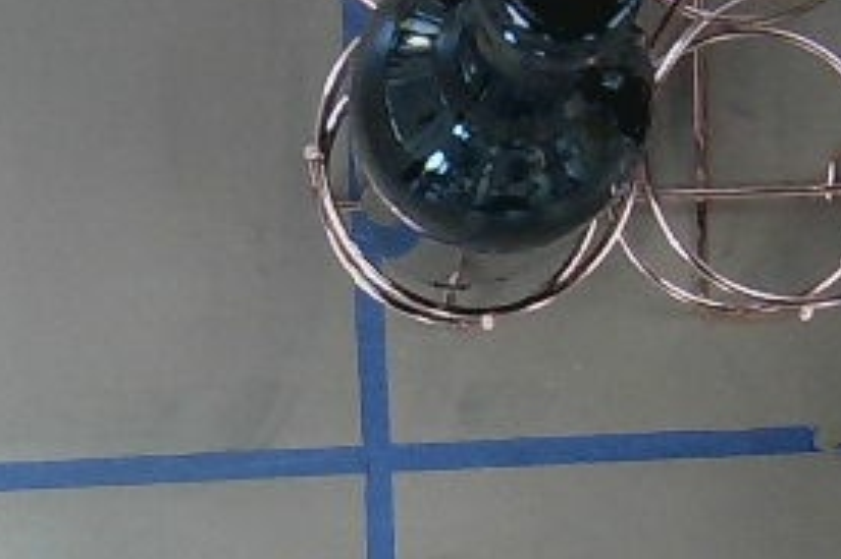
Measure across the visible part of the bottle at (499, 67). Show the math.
Real span ≈ 6.7 cm
Endpoints: (356, 67), (649, 67)
Span in pixels = 649 − 356 = 293 px
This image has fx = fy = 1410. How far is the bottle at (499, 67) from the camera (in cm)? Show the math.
Depth = focal length × real span ÷ span in pixels = 1410 × 6.7 ÷ 293 = 32.2 cm
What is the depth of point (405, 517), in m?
0.495
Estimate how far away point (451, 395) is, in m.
0.492
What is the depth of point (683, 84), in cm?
48.4
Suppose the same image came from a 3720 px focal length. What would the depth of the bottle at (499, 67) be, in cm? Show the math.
Depth = focal length × real span ÷ span in pixels = 3720 × 6.7 ÷ 293 = 85.1 cm
